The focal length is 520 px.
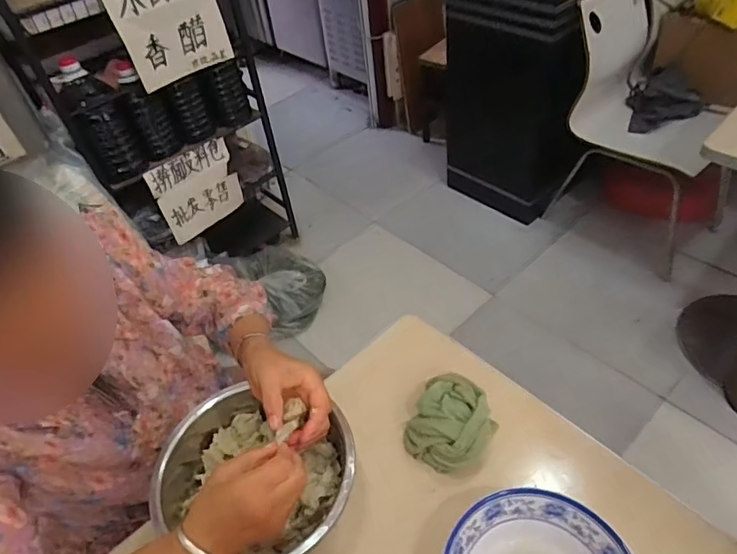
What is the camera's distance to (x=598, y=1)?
1.454 metres

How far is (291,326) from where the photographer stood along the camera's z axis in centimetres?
180.5

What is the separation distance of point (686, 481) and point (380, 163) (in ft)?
5.933

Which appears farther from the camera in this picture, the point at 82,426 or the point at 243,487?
the point at 82,426

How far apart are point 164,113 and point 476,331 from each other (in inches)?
49.56

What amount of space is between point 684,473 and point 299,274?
50.75 inches

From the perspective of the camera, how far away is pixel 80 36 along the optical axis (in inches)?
49.96

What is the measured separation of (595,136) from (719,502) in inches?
42.94

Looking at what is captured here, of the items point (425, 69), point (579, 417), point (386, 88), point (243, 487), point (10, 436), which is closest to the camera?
point (243, 487)

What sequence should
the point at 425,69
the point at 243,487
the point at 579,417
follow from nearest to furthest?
1. the point at 243,487
2. the point at 579,417
3. the point at 425,69

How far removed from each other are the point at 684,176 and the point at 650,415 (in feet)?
2.299

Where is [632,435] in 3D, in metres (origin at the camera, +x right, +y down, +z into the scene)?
(0.800, 0.478, 1.588)

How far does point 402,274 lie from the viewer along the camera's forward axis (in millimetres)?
2325

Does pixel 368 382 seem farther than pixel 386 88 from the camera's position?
No

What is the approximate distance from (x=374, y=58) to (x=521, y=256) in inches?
46.51

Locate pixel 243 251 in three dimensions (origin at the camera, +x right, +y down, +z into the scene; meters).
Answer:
(-0.530, -0.110, 2.230)

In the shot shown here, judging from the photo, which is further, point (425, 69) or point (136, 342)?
point (425, 69)

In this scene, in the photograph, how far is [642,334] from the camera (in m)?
1.637

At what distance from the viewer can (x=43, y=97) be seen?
128.8cm

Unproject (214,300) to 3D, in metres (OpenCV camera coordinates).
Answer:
(-0.240, 0.037, 0.820)

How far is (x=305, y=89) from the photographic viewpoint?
2771 millimetres

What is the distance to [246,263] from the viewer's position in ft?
5.878

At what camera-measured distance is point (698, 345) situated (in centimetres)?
156.4
